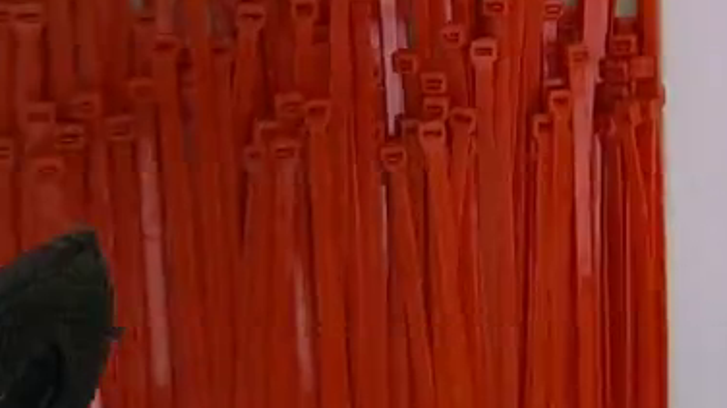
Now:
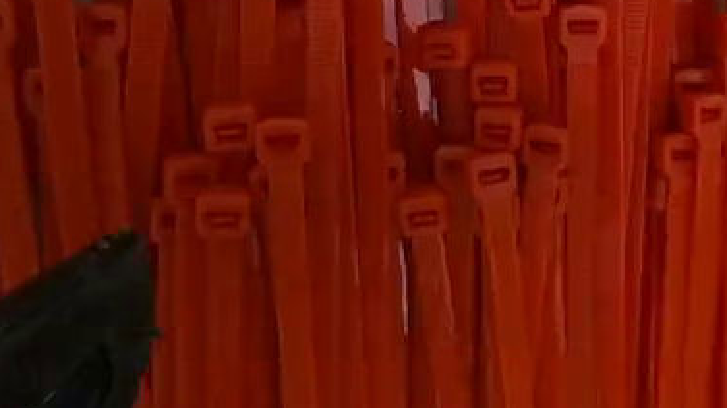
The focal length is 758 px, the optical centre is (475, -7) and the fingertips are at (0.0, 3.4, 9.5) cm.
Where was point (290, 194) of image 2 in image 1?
[321, 141]
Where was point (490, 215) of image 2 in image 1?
[431, 158]
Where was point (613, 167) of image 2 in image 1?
[503, 132]
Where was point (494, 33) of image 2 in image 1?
[433, 55]
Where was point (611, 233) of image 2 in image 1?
[503, 171]
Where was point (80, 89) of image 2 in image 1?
[210, 83]
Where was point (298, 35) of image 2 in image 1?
[325, 55]
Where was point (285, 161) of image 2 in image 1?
[318, 123]
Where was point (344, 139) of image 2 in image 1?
[350, 113]
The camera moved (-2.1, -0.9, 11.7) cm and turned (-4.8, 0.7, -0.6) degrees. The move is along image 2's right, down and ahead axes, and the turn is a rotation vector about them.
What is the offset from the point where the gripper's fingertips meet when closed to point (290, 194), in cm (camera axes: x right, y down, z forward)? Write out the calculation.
In image 1: (321, 141)
Lens distortion: small
Corrected for the turn = (321, 141) rotated by (4.8, -0.7, 0.6) degrees = (312, 75)
Shift in y = 75 - 194 = -119 px
Pixels from centre = 75 - (-7) = 82 px
Depth = (focal length × move down - pixels from centre × move ahead) / shift = (758 × (-0.9) - 82 × 11.7) / (-119) = (-682.2 - 959.4) / (-119) = -1641.6 / (-119) = 13.8 cm
Right of the camera = (x - centre x) × depth / focal length = (290 - 475) × 13.8 / 758 = -3.4 cm
Down from the camera = (y - centre y) × depth / focal length = (194 - (-7)) × 13.8 / 758 = 3.7 cm
From the fingertips = (right, down, depth) - fingertips = (-3.4, 3.7, 13.8) - (0.0, 3.4, 9.5) = (-3.4, 0.3, 4.3) cm
Between the fingers? no
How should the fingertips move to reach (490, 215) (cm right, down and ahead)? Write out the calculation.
In image 1: (431, 158)
Lens distortion: small
Corrected for the turn = (431, 158) rotated by (4.8, -0.7, 0.6) degrees = (421, 92)
Shift in y = 92 - 215 = -123 px
Pixels from centre = 92 - (-7) = 99 px
Depth = (focal length × move down - pixels from centre × move ahead) / shift = (758 × (-0.9) - 99 × 11.7) / (-123) = (-682.2 - 1158.3) / (-123) = -1840.5 / (-123) = 15.0 cm
Right of the camera = (x - centre x) × depth / focal length = (490 - 475) × 15.0 / 758 = 0.3 cm
Down from the camera = (y - centre y) × depth / focal length = (215 - (-7)) × 15.0 / 758 = 4.4 cm
From the fingertips = (right, down, depth) - fingertips = (0.3, 4.4, 15.0) - (0.0, 3.4, 9.5) = (0.3, 1.0, 5.5) cm
Between the fingers? no
